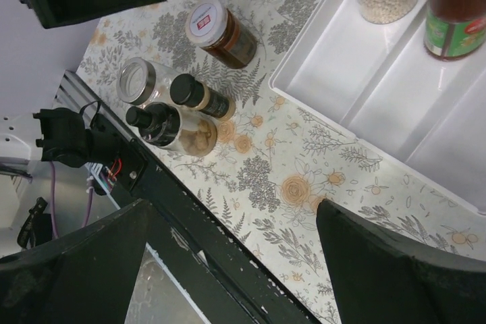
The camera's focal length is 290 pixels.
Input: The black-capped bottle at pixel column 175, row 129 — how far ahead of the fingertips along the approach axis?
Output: Looks like 20.0cm.
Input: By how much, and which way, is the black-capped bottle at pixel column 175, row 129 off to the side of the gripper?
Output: Roughly 7.7cm to the left for the black-capped bottle at pixel column 175, row 129.
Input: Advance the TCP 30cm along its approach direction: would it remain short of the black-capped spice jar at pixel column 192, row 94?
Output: nope
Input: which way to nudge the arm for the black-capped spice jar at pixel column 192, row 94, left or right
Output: It's left for the black-capped spice jar at pixel column 192, row 94.
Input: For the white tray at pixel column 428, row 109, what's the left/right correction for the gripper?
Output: That's 21.2cm to the right.
